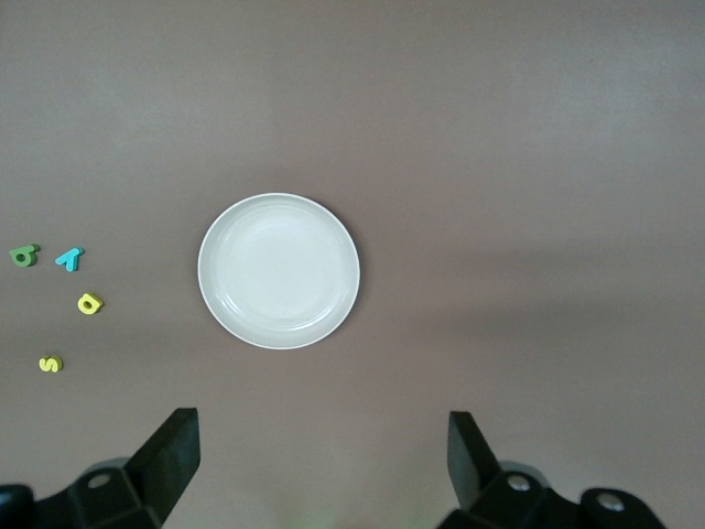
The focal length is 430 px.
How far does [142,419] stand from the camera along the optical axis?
59.6 centimetres

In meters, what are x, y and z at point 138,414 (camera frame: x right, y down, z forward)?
(-0.305, 0.209, 0.595)

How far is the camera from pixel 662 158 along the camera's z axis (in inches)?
20.43

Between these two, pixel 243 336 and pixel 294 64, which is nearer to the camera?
pixel 294 64

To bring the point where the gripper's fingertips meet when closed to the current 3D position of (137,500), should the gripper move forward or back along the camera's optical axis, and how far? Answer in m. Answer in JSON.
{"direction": "back", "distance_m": 0.058}

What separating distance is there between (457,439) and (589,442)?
0.60 meters

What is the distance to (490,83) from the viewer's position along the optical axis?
0.50 meters

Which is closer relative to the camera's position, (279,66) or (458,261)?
(279,66)

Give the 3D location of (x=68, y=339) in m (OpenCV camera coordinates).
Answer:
(-0.385, 0.099, 0.568)

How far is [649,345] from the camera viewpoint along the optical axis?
575 mm

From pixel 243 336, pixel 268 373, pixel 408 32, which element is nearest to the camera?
pixel 408 32

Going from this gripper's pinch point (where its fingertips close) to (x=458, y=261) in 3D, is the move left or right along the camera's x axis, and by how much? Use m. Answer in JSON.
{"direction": "right", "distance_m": 0.143}

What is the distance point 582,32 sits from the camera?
1.594 feet

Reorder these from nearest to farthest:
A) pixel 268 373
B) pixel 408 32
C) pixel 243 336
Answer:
pixel 408 32 < pixel 243 336 < pixel 268 373

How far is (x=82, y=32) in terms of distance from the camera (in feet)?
1.58

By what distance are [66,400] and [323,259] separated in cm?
41.5

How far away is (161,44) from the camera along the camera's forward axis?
1.592ft

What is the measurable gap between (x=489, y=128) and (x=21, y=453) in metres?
0.78

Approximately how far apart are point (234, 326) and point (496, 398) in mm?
370

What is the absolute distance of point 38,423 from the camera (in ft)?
1.96

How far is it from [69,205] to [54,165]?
0.05 m

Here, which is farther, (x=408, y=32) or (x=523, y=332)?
(x=523, y=332)

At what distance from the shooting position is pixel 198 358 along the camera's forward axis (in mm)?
576

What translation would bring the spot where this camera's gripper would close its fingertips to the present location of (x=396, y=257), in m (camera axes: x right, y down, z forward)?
(0.063, -0.071, 0.381)

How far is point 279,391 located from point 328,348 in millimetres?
94

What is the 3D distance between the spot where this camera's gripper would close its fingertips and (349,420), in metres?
0.46

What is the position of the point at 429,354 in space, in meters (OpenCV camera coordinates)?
(0.099, 0.119, 0.575)
